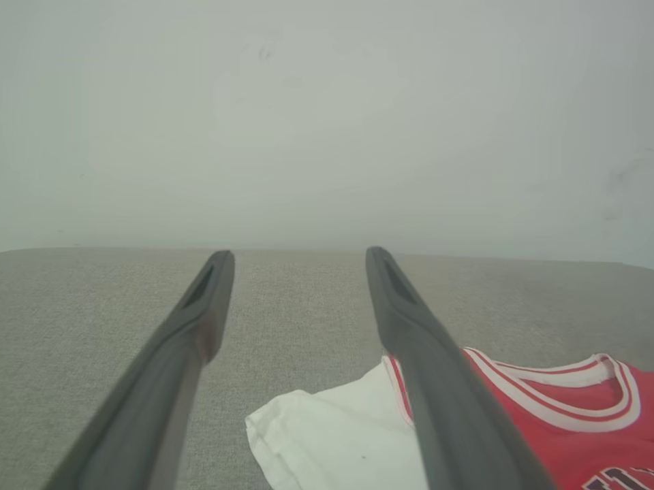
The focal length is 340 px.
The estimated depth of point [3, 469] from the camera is 19 centimeters.
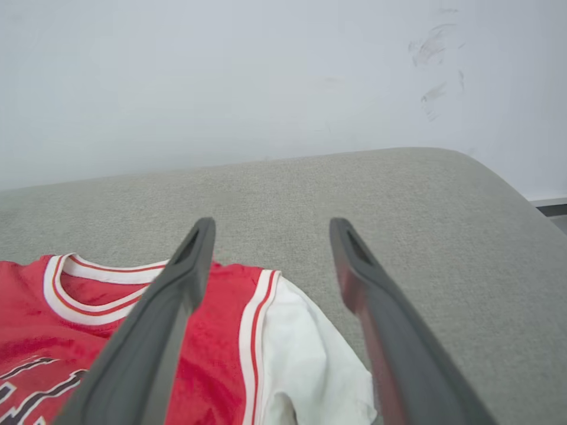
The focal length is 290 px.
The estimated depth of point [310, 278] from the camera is 26 centimeters.
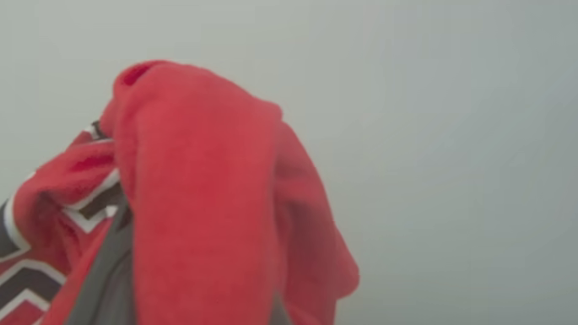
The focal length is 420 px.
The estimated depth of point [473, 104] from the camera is 60 centimeters.
